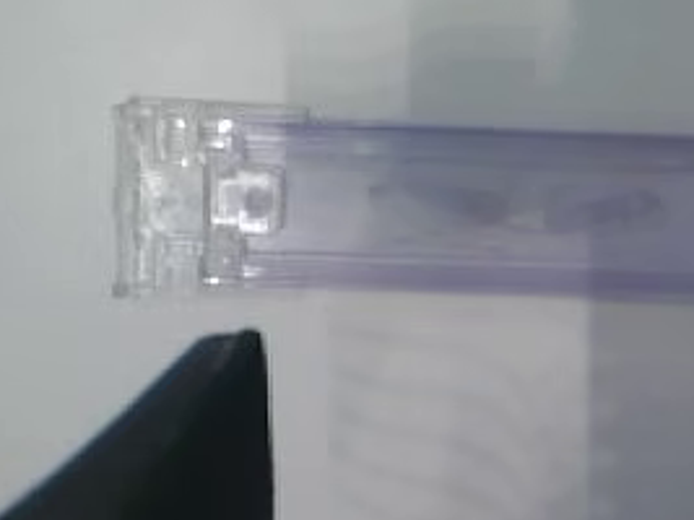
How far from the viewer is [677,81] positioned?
254 millimetres

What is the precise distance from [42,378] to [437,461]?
8.4 cm

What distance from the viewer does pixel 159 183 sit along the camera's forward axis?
0.875 ft

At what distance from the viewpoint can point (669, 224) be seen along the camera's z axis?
0.262m

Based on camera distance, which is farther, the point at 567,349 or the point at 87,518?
the point at 567,349

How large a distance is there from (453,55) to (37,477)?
0.405 feet

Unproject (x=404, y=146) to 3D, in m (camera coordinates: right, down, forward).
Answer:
(0.012, -0.023, 0.262)

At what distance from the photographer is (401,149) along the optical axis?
26.2cm

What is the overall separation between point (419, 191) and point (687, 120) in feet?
0.188

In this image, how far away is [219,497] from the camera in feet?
0.346

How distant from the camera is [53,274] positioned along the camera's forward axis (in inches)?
10.74

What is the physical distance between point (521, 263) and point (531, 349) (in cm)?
1.9

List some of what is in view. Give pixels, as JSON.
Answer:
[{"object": "clear holder strip", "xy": [471, 201]}]

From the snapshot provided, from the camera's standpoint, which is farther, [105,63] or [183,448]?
[105,63]

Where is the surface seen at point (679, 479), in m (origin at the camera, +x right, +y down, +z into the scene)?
(0.072, 0.047, 0.277)

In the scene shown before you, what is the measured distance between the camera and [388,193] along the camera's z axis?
0.264m

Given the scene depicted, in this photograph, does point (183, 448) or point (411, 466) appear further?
point (411, 466)

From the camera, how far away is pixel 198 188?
0.266 m
